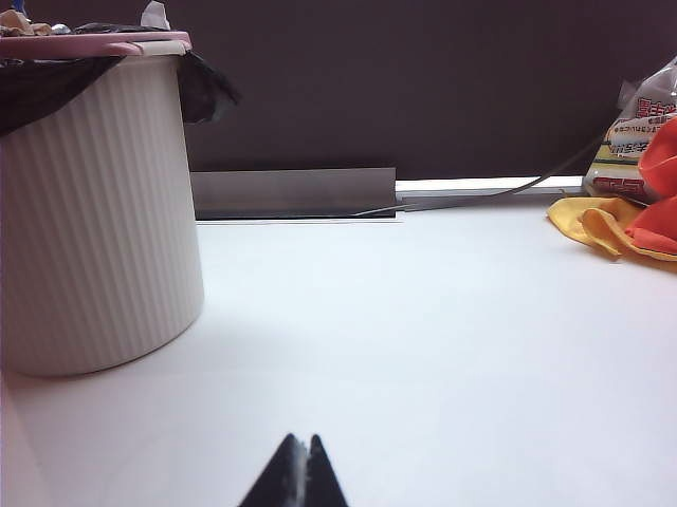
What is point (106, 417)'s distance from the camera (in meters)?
0.358

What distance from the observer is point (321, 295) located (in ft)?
1.677

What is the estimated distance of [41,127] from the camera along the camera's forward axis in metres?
0.309

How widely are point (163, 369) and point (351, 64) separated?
540 millimetres

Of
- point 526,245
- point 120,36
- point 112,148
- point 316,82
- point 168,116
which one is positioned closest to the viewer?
point 120,36

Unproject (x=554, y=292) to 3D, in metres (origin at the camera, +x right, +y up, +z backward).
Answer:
(0.214, -0.041, -0.491)

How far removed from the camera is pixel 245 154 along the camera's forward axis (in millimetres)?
827

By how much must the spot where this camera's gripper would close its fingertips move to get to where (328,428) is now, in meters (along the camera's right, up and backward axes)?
(-0.002, -0.086, -0.240)

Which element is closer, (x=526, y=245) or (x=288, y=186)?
(x=526, y=245)

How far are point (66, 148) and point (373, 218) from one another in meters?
0.459

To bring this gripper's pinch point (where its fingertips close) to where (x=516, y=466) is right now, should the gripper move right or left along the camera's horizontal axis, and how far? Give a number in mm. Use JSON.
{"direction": "right", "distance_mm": 115}

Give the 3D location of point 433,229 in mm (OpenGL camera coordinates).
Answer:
(123, 31, -666)

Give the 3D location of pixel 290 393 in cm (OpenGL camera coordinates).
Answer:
(-4.2, -10.9, -37.1)

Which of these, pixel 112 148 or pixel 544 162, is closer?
pixel 112 148

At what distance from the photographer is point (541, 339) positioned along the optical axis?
0.417 meters

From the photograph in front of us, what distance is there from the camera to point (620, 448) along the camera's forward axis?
30.6 cm

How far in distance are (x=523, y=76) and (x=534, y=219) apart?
0.736ft

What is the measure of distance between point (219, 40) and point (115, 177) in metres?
0.484

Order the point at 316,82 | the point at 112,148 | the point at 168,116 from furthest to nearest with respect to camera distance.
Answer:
1. the point at 316,82
2. the point at 168,116
3. the point at 112,148

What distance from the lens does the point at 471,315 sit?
0.460 metres

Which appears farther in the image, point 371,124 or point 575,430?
point 371,124

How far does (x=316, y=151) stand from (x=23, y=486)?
2.033 ft

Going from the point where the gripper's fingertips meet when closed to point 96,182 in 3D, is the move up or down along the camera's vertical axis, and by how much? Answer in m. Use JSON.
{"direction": "up", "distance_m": 0.087}

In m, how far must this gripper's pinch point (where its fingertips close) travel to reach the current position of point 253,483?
0.232

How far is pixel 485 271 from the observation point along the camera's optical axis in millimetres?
540

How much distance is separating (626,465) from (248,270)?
41.8 cm

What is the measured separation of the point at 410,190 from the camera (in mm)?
819
